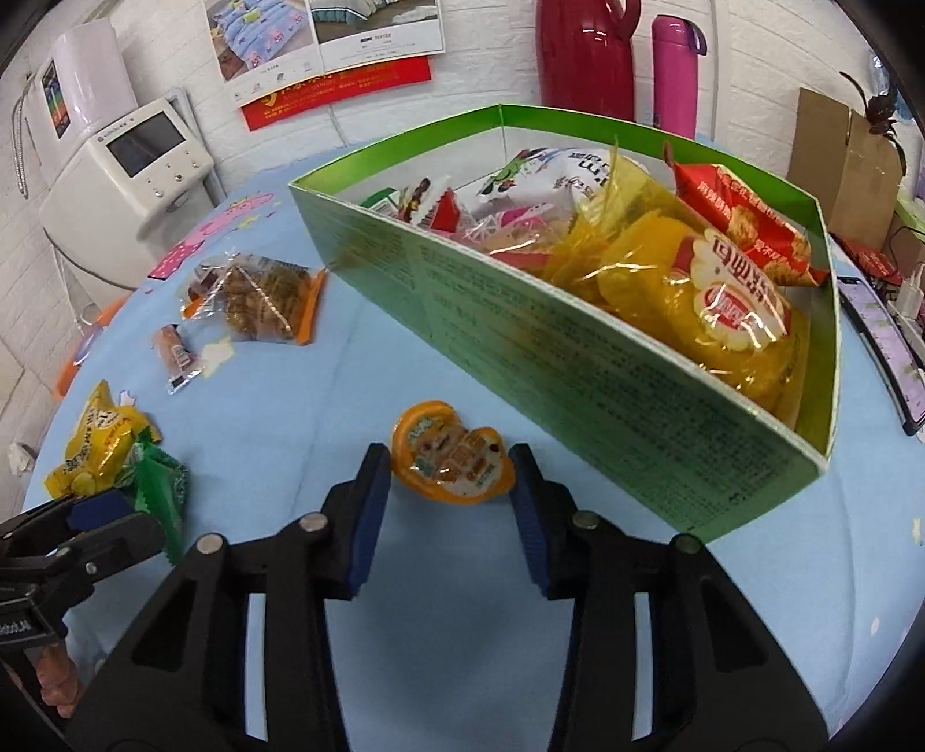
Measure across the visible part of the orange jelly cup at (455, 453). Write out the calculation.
Real span ≈ 2.7 cm
Edges: (430, 499), (469, 428)
Apparent span = √((469 - 430)² + (499 - 428)²) = 81 px
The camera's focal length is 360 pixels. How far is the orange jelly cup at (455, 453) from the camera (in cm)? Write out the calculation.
Depth = focal length × real span / apparent span = 360 × 2.7 / 81 = 12.0 cm
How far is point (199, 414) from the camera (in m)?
0.183
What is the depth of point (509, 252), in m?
0.137
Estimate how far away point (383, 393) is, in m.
0.169
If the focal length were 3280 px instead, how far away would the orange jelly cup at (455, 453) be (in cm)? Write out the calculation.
Depth = focal length × real span / apparent span = 3280 × 2.7 / 81 = 109.3 cm
